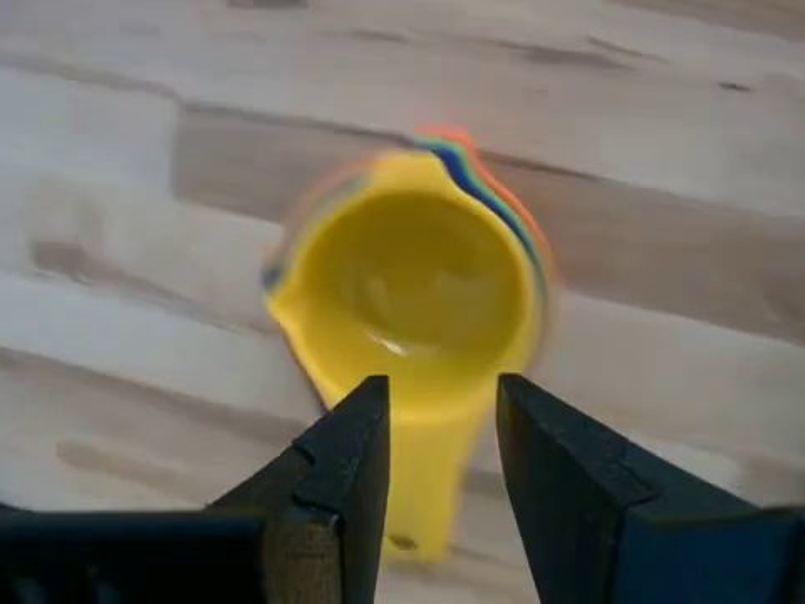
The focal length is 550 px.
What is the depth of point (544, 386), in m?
0.23
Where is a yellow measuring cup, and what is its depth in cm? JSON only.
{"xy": [399, 279], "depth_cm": 19.1}
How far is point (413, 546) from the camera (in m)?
0.20
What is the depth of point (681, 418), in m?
0.22
